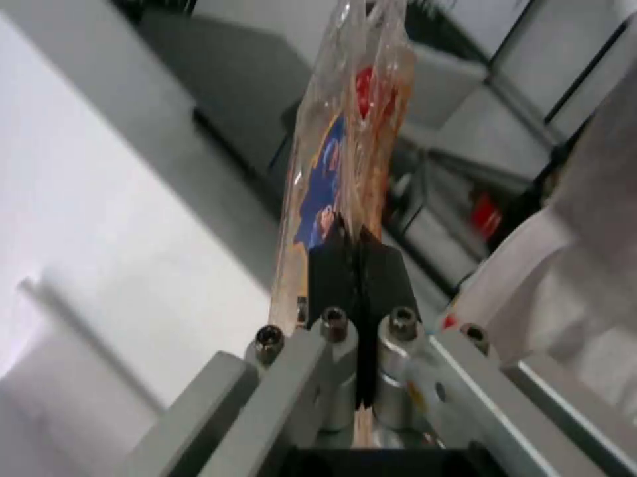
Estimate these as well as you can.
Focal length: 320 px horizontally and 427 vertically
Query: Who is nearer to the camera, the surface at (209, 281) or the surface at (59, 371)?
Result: The surface at (209, 281) is closer to the camera.
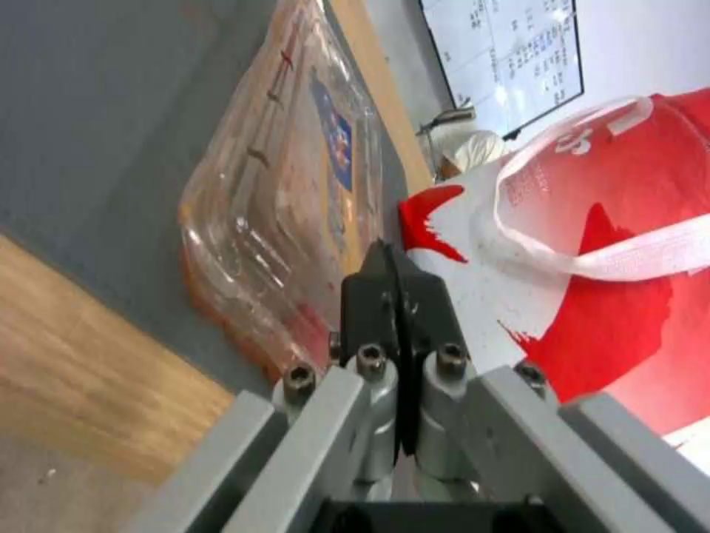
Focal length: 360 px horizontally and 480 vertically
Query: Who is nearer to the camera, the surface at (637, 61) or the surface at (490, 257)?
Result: The surface at (490, 257) is closer to the camera.
